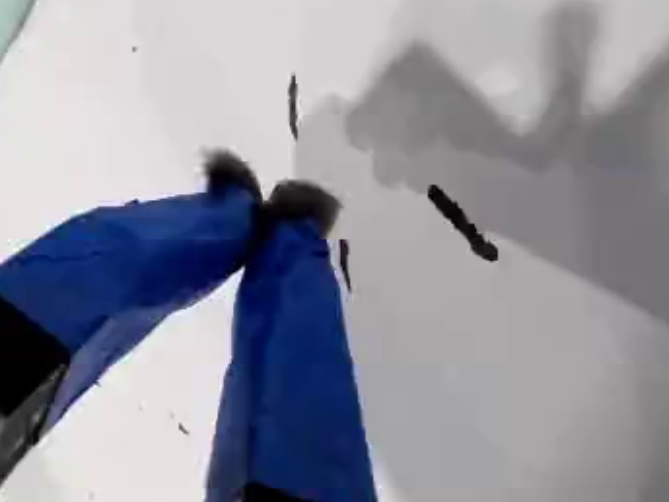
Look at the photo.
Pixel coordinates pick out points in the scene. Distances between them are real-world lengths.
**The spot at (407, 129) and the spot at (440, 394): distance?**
2.1 inches.

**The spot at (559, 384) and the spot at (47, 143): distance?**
6.3 inches.

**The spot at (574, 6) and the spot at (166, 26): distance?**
4.0 inches.

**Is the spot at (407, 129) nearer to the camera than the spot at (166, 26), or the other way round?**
The spot at (407, 129).

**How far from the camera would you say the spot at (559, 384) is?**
6.8 inches.

